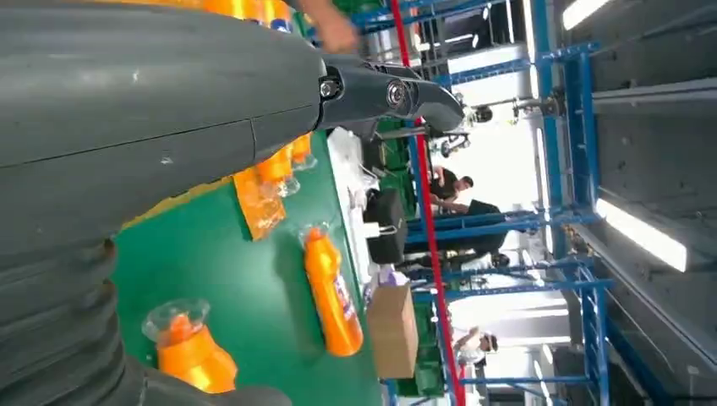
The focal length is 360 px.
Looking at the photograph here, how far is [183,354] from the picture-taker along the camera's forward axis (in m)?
0.366

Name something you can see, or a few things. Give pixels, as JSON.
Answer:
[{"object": "blue metal racks", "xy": [584, 152]}]

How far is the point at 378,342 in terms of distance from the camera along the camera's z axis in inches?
41.73

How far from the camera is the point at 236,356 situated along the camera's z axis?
1.647 ft

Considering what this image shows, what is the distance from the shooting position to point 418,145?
7.572 ft
